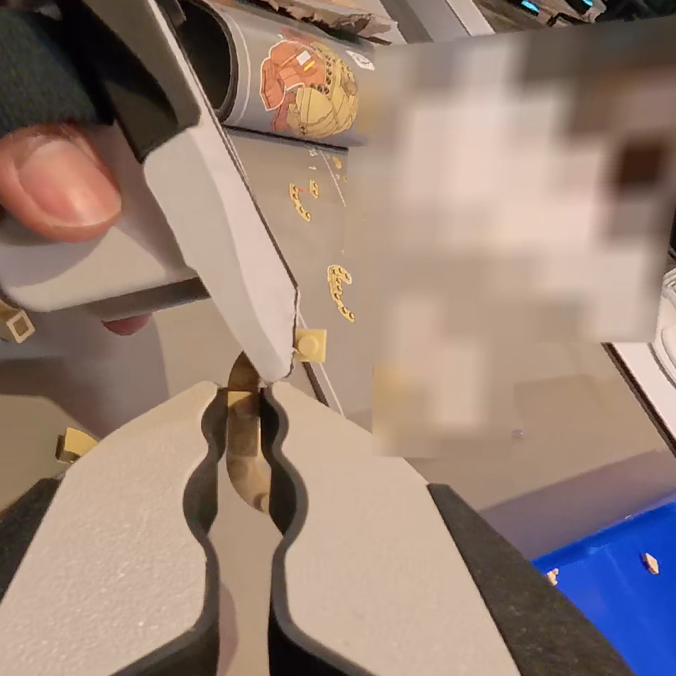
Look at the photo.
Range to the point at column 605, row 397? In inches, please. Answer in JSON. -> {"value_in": 15.4}
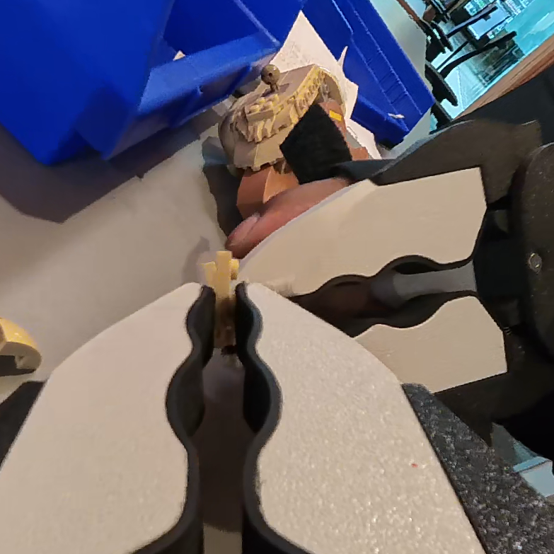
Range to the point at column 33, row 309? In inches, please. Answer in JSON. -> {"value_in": 7.2}
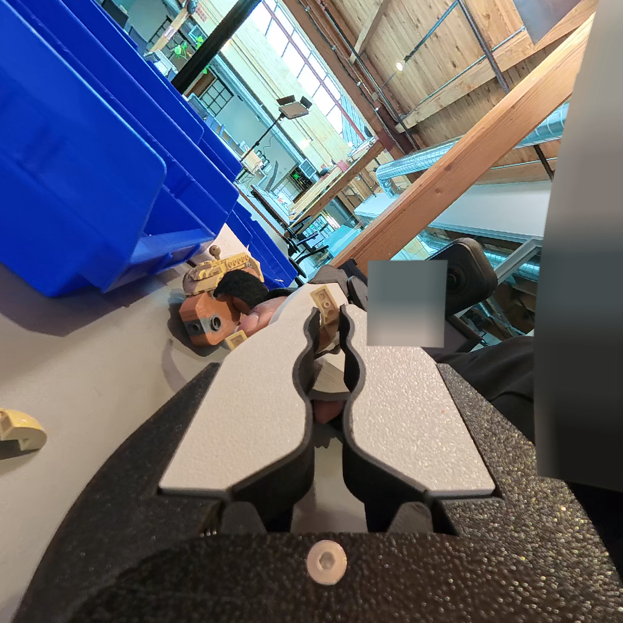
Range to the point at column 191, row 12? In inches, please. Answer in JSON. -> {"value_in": 206.9}
